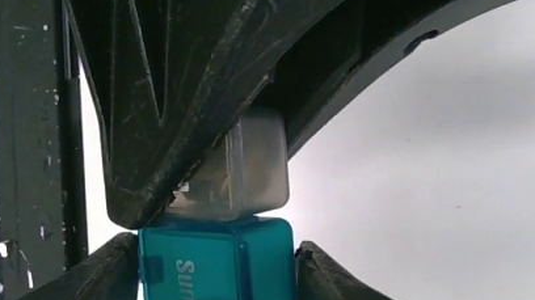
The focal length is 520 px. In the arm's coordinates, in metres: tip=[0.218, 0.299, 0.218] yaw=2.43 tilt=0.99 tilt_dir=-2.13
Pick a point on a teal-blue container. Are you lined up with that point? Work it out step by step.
Teal-blue container: at (217, 279)
Spot straight below the gripper: (213, 249)
Gap right in the picture ≈ 0.007 m
Gap up in the picture ≈ -0.007 m
Picture right, in the arm's axes = (cos(yaw), sin(yaw)) = (cos(2.43), sin(2.43)) = (-0.757, 0.653)
Picture up, in the arm's axes = (-sin(yaw), cos(yaw)) = (-0.653, -0.757)
Move = gap right × picture right + gap up × picture up = 0.007 × (-0.757, 0.653) + (-0.007) × (-0.653, -0.757) = (-0.001, 0.010) m
Target = tip + move = (0.218, 0.299) + (-0.001, 0.010) = (0.217, 0.309) m
Length of the move = √((-0.001)² + 0.010²) = 0.010 m
Lined up (within 0.02 m)? 0.010 < 0.02, so yes
